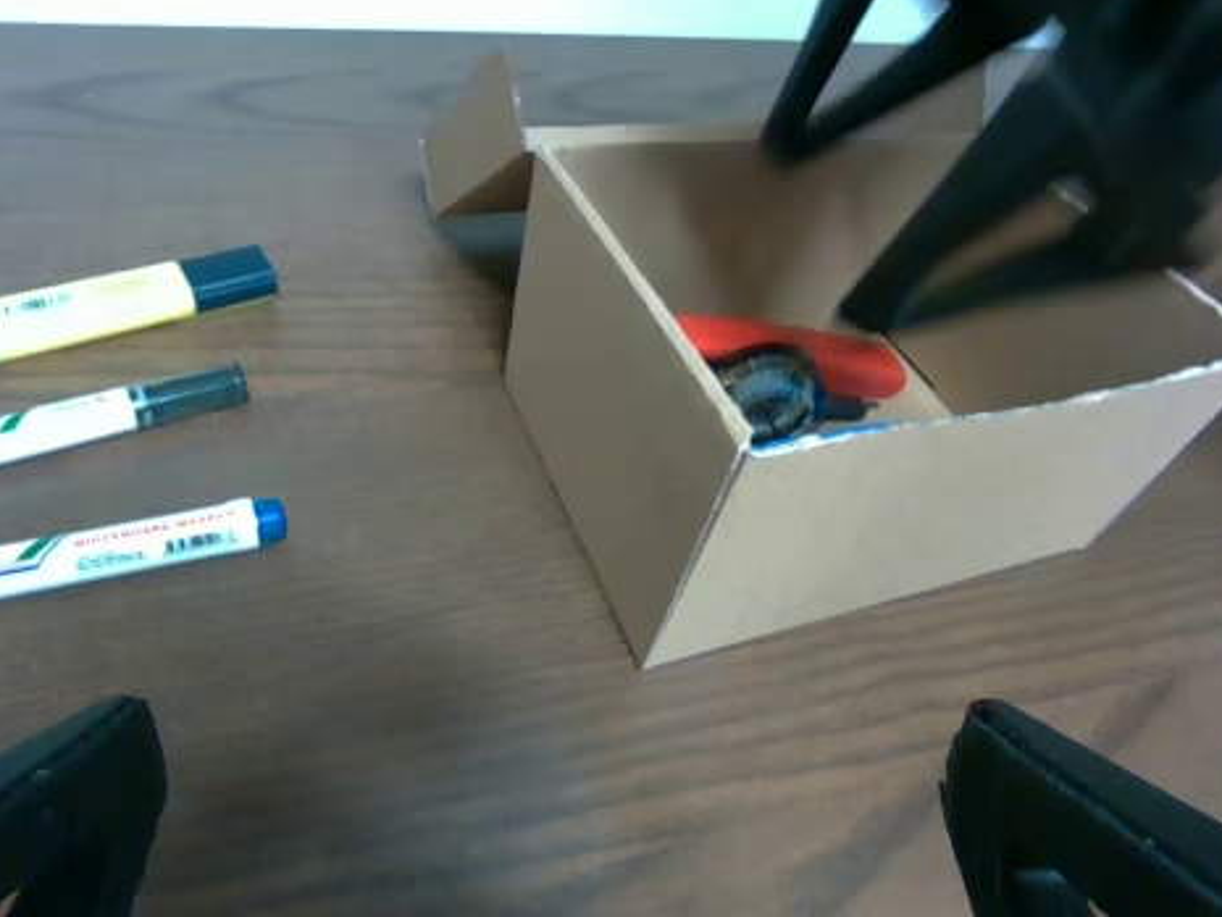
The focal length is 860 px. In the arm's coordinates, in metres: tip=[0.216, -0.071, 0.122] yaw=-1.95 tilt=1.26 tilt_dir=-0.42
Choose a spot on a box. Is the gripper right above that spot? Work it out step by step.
Box: pixel (886, 521)
Going straight down, the gripper lands: below the image
Offset right in the image ≈ 0.106 m
Offset up in the image ≈ 0.110 m
Image right, in the arm's axes = (cos(yaw), sin(yaw)) = (cos(-1.95), sin(-1.95)) = (-0.370, -0.929)
Image up, in the arm's axes = (-sin(yaw), cos(yaw)) = (0.929, -0.370)
Move = offset right × image right + offset up × image up = 0.106 × (-0.370, -0.929) + 0.110 × (0.929, -0.370) = (0.063, -0.139) m
Target = tip + move = (0.216, -0.071) + (0.063, -0.139) = (0.279, -0.210) m
Distance to move = √(0.063² + (-0.139)²) = 0.153 m
Lined up (within 0.02 m)? 0.153 ≥ 0.02, so no
